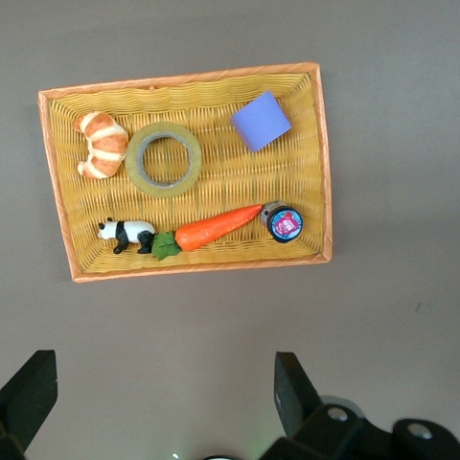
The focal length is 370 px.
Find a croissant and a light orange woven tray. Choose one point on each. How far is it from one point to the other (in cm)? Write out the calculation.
Croissant: at (105, 136), depth ≈ 54.1 cm
Light orange woven tray: at (288, 172), depth ≈ 58.2 cm
Difference across the image ≈ 28.2 cm
Depth difference = 58.2 − 54.1 = 4.1 cm
Distance = √(difference across the image² + depth difference²) = √(28.2² + 4.1²) = 28.5 cm
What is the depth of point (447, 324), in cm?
63.0
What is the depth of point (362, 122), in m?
0.574
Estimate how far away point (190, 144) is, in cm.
54.4
